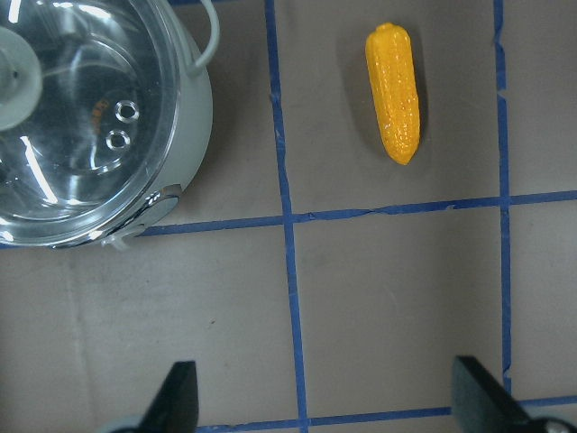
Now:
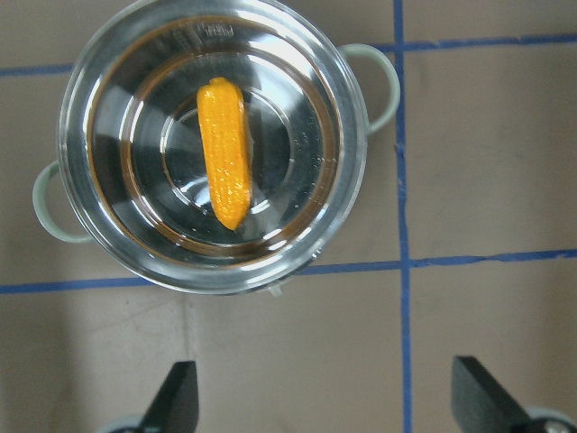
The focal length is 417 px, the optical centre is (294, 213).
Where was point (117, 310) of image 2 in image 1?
[0, 273]
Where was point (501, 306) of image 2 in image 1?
[390, 260]
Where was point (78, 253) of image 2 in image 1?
out of view
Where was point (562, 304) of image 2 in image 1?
[454, 257]
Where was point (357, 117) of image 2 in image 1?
[174, 53]
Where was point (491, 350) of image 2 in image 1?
[382, 306]
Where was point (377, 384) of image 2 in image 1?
[266, 343]
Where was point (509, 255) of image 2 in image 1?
[396, 207]
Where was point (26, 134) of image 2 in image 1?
out of view
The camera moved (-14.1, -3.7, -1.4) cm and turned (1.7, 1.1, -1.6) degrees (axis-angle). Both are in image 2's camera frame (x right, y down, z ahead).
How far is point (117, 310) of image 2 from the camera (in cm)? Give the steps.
Match in image 1: (0, 273)
Lens distortion: small
With the camera's turn undone = (0, 273) rotated by (-1.7, -1.1, 1.6) degrees = (-15, 278)
Shift in x = -15 - 117 = -132 px
Pixels from centre = -15 - 294 = -309 px
Depth = (focal length · move right - pixels from centre · move ahead) / shift = (417 · (-14.1) - (-309) · (-1.4)) / (-132) = (-5879.7 - 432.6) / (-132) = -6312.3 / (-132) = 47.8 cm
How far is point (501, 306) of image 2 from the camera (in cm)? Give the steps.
Match in image 1: (390, 260)
Lens distortion: small
With the camera's turn undone = (390, 260) rotated by (-1.7, -1.1, 1.6) degrees = (380, 275)
Shift in x = 380 - 501 = -121 px
Pixels from centre = 380 - 294 = 86 px
Depth = (focal length · move right - pixels from centre · move ahead) / shift = (417 · (-14.1) - 86 · (-1.4)) / (-121) = (-5879.7 - (-120.4)) / (-121) = -5759.3 / (-121) = 47.6 cm
